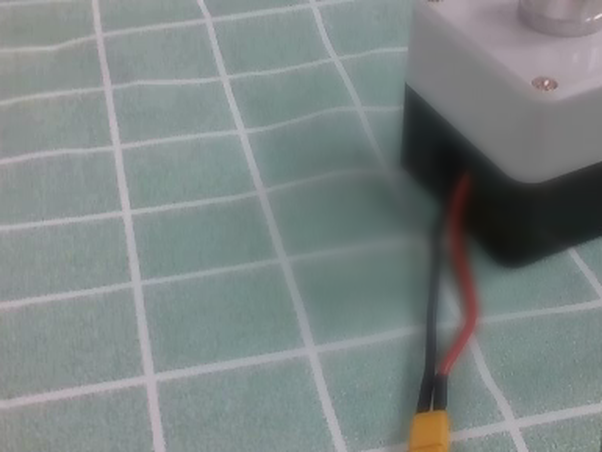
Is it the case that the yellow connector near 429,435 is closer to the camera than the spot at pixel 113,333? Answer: Yep.
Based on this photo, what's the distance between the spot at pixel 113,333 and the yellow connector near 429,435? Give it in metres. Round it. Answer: 0.10m.
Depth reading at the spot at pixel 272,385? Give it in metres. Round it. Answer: 0.27m.
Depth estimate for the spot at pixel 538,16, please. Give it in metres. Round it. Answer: 0.29m.
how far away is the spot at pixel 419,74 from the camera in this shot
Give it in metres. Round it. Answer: 0.32m.
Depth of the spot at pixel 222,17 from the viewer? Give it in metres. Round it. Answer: 0.44m.
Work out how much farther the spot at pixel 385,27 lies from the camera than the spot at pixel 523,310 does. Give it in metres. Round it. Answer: 0.13m.
